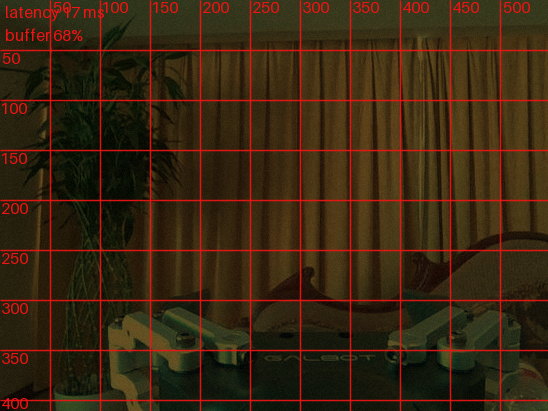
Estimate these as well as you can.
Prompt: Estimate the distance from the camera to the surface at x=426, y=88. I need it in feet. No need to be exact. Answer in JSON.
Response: {"value_ft": 9}

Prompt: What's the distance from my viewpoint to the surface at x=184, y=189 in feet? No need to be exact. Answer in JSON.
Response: {"value_ft": 9}

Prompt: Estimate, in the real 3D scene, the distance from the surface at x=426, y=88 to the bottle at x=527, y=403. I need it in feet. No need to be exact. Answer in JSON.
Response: {"value_ft": 8}

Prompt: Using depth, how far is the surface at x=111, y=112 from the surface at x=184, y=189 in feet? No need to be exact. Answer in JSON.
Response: {"value_ft": 3}

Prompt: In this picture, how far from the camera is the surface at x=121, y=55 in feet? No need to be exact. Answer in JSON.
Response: {"value_ft": 9}

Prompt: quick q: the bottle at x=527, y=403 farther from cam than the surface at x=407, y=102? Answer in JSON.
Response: {"value": false}

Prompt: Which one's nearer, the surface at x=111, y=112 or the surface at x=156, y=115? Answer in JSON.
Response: {"value": "surface at x=111, y=112"}

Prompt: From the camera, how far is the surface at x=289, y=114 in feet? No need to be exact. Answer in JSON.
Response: {"value_ft": 9}

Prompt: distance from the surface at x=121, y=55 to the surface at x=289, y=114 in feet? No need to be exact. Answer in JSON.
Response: {"value_ft": 4}

